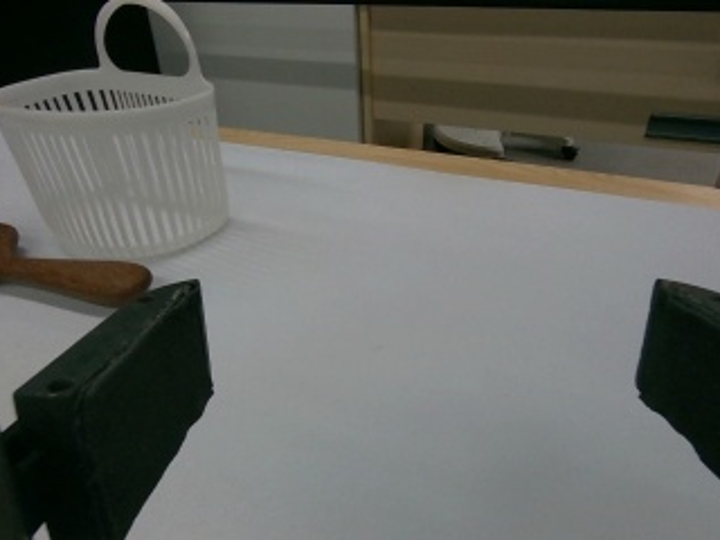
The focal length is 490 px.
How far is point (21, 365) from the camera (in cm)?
23.3
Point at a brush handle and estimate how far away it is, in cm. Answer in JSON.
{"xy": [73, 275], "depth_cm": 26.6}
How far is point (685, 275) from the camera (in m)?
0.284
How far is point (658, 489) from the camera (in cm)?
17.4
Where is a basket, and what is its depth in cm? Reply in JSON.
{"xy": [113, 169], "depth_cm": 27.3}
